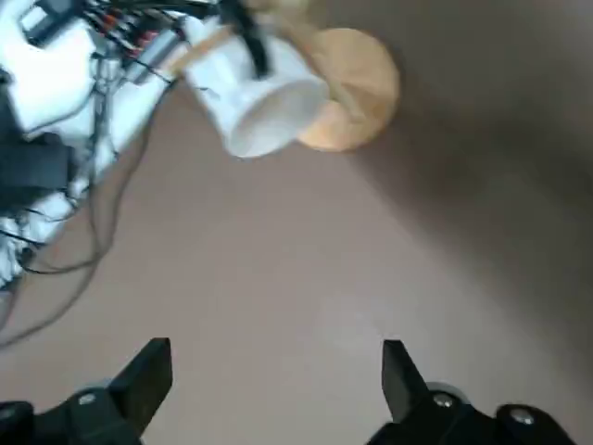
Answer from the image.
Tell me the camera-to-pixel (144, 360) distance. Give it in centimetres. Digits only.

12.0

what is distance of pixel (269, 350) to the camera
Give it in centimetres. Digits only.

49.6

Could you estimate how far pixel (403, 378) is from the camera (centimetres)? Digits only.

10.8

